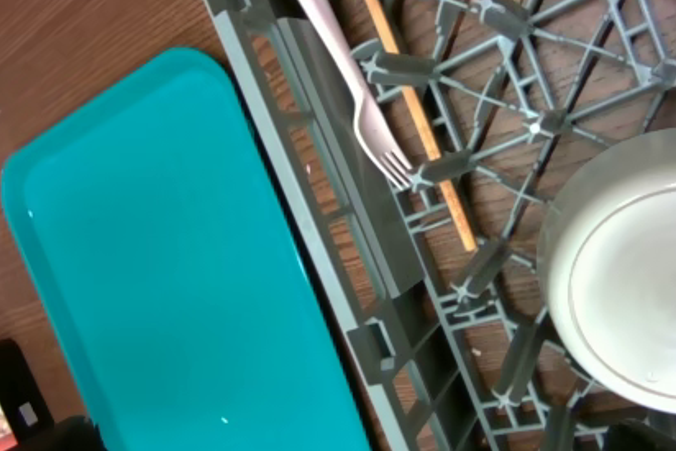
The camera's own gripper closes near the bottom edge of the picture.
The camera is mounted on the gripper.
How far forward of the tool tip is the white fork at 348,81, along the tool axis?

23.5 cm in the pointing direction.

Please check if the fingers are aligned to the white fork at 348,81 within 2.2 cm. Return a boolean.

False

